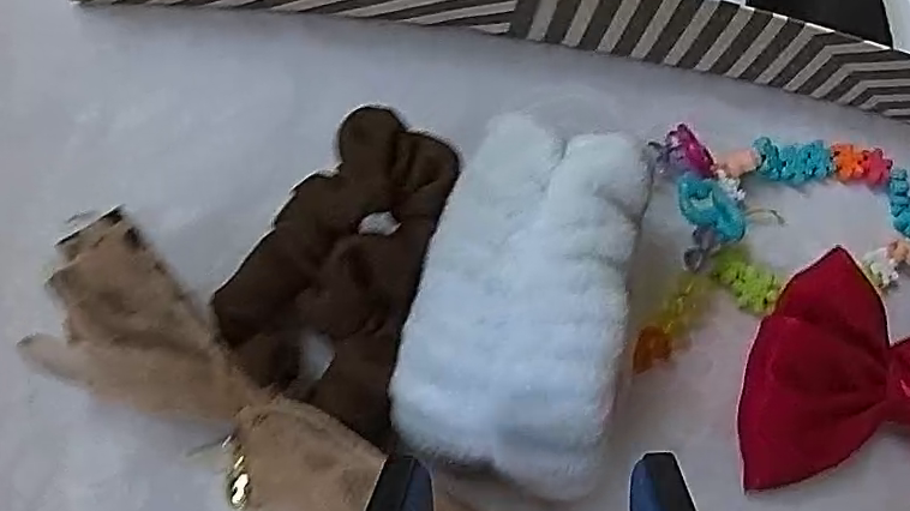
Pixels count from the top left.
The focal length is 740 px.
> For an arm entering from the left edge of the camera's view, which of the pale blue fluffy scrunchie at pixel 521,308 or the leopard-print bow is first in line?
The leopard-print bow
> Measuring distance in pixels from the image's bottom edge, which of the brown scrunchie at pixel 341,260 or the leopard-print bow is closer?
The leopard-print bow
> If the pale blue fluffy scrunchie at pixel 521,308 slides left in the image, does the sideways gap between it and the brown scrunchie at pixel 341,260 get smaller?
Yes
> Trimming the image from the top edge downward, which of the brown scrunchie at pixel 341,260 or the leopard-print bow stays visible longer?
The leopard-print bow
